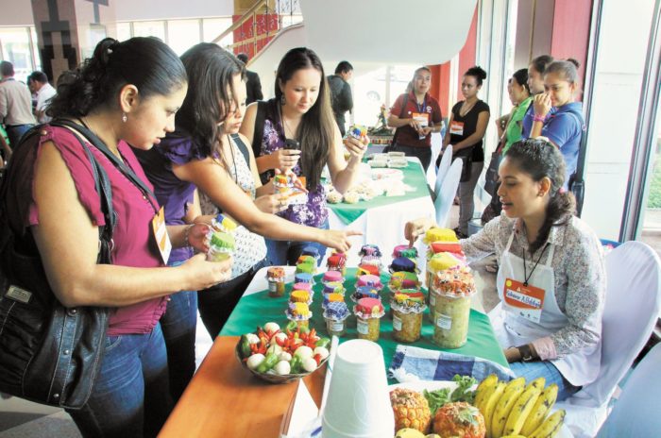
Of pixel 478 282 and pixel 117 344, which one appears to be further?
pixel 478 282

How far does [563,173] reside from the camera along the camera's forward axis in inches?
67.6

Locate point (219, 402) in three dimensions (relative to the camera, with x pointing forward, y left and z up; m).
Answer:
(1.14, 0.27, -0.44)

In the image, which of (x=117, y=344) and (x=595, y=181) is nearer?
(x=117, y=344)

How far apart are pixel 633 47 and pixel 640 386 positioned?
302 cm

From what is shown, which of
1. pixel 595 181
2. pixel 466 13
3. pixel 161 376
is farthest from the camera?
pixel 466 13

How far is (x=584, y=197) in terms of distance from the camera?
3629mm

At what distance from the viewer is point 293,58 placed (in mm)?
2230

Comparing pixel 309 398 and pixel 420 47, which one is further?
pixel 420 47

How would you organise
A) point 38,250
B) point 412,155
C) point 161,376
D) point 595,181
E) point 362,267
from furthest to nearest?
point 412,155
point 595,181
point 362,267
point 161,376
point 38,250

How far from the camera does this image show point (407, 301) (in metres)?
1.36

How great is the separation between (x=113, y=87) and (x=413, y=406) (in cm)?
95

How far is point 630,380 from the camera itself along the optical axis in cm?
111

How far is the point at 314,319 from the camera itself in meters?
1.54

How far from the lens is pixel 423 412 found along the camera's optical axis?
36.8 inches

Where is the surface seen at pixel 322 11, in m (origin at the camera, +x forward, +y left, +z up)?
(7.03, 0.12, 3.07)

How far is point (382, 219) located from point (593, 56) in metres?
2.00

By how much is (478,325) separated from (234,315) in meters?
0.80

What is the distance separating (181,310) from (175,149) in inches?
21.6

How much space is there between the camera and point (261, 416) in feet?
3.57

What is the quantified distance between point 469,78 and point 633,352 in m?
4.10

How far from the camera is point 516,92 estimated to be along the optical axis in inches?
166

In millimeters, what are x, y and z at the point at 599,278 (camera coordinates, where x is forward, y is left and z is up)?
(1575, -891, -199)
